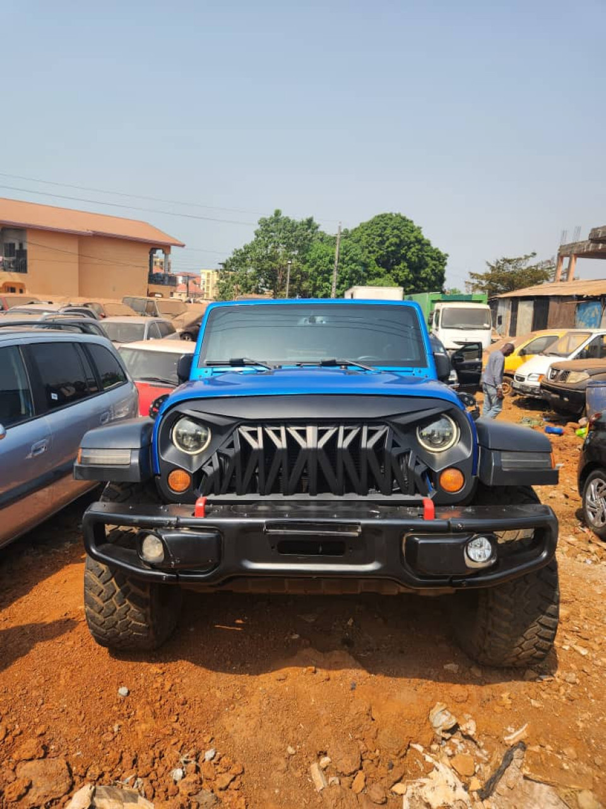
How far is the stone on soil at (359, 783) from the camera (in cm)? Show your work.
Edge pixels: (363, 770), (355, 793)
Real size ≈ 9.6 cm
Size in pixels = √((363 − 355)² + (793 − 770)²) = 24 px
Focal length ≈ 620 px
Depth = focal length × real size ÷ size in pixels = 620 × 9.6 ÷ 24 = 248.0 cm
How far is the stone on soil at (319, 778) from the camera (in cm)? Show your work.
Edge pixels: (313, 762), (322, 791)
Real size ≈ 12.1 cm
Size in pixels = √((322 − 313)² + (791 − 762)²) = 30 px
Depth = focal length × real size ÷ size in pixels = 620 × 12.1 ÷ 30 = 250.1 cm
